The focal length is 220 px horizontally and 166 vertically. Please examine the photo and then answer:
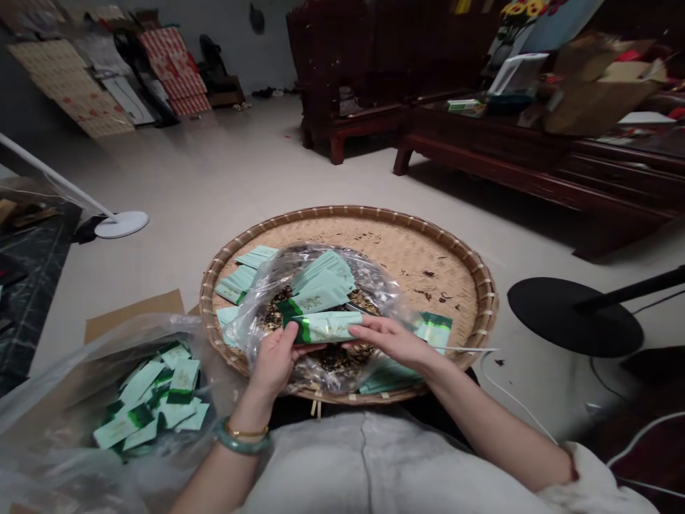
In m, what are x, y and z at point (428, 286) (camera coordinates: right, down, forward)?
(0.208, 0.098, 0.593)

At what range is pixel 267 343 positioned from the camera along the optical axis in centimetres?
30.1

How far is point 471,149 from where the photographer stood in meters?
1.325

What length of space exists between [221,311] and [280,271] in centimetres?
22.8

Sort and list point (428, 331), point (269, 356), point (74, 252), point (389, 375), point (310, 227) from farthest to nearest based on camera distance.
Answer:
point (74, 252)
point (310, 227)
point (428, 331)
point (389, 375)
point (269, 356)

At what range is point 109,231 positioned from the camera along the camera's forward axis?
1311 millimetres

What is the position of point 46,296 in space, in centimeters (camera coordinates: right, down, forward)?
(-165.4, 29.2, 100.9)

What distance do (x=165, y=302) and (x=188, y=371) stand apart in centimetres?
30.8

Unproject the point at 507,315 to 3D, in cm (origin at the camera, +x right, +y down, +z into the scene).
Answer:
(65.5, 31.6, 101.4)

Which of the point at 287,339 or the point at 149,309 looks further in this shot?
the point at 149,309

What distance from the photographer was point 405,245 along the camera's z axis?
0.698 m

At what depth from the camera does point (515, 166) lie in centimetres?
122.9

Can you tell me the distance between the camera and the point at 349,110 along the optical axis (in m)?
1.679

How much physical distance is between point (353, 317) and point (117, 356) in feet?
2.456

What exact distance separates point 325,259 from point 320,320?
176 millimetres

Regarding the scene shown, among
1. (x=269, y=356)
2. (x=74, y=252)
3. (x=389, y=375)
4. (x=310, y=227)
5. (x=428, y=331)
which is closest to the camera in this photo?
(x=269, y=356)

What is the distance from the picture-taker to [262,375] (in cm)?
27.5

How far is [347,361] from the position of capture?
395 millimetres

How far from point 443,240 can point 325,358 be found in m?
0.499

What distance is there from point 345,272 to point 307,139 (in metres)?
2.366

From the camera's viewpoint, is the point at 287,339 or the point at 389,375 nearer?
the point at 287,339

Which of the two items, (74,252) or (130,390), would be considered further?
(74,252)

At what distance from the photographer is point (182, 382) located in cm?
46.7
